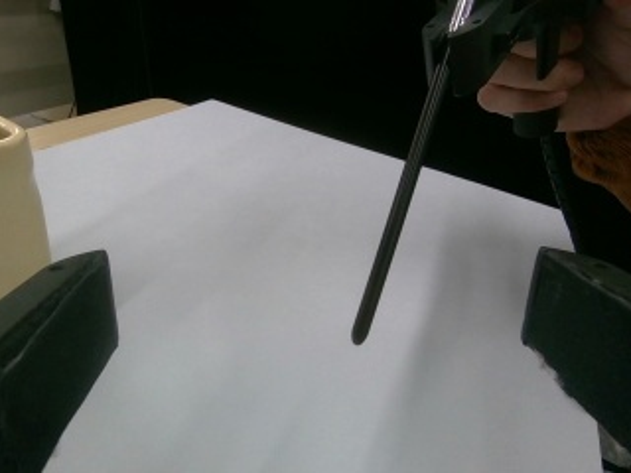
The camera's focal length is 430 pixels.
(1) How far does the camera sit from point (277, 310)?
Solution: approximately 10.9 inches
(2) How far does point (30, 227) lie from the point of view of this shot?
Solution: approximately 7.6 inches
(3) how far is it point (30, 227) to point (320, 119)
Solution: approximately 37.9 inches
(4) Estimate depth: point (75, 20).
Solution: approximately 44.1 inches
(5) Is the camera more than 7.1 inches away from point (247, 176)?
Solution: yes
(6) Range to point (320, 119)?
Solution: approximately 43.2 inches
